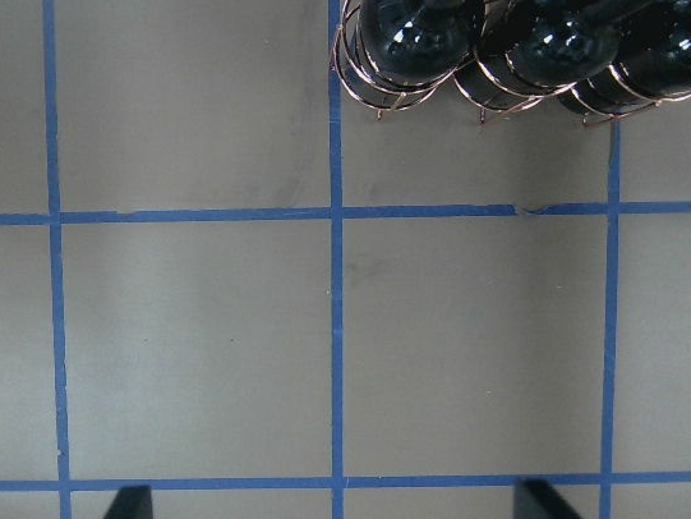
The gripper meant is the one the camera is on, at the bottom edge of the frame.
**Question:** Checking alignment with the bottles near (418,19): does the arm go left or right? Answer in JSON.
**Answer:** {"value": "right"}

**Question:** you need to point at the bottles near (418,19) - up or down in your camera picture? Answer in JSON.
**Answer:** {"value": "up"}

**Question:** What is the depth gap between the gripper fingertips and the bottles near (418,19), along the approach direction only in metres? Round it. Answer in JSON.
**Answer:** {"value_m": 0.18}

